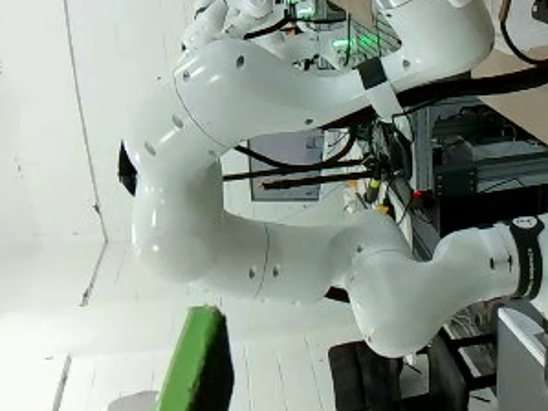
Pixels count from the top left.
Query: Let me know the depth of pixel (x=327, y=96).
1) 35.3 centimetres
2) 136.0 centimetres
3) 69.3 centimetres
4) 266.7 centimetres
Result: 3) 69.3 centimetres
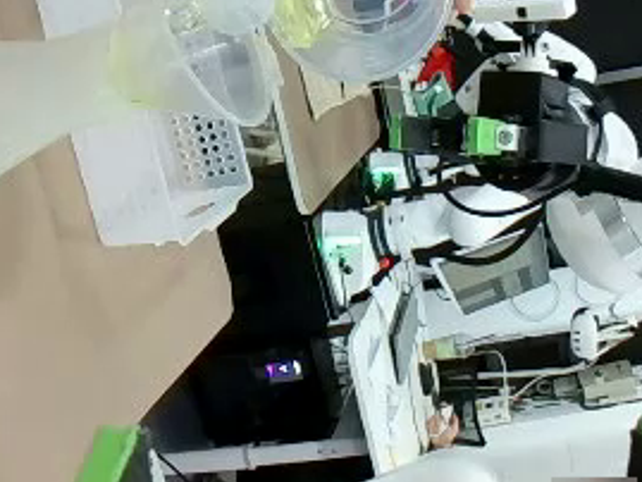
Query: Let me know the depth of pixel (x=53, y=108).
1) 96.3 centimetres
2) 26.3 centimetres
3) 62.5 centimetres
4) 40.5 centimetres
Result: 4) 40.5 centimetres
